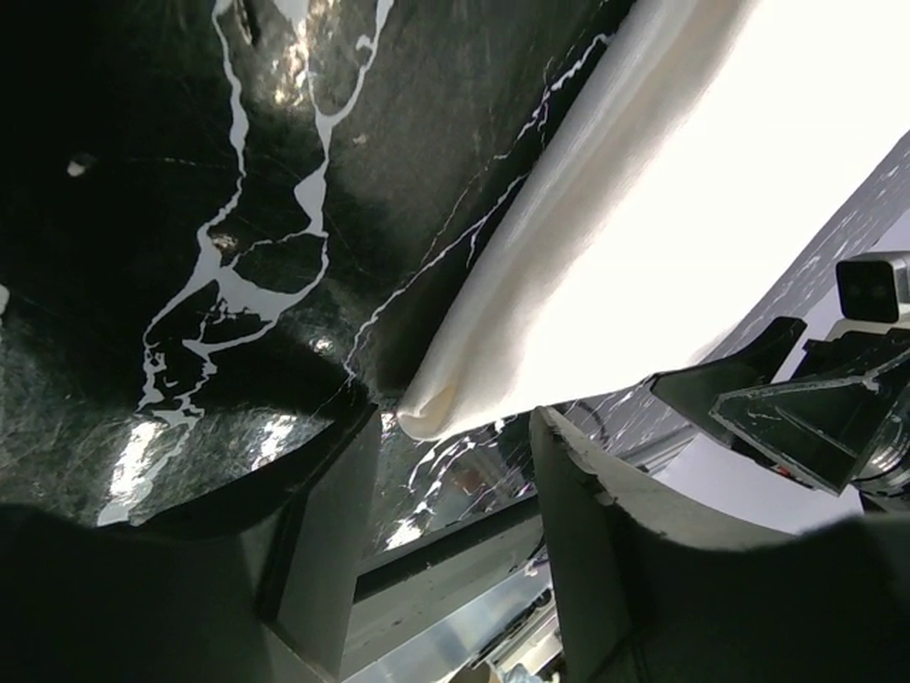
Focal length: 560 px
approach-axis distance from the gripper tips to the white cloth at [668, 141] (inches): 1.5
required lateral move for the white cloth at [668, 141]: right
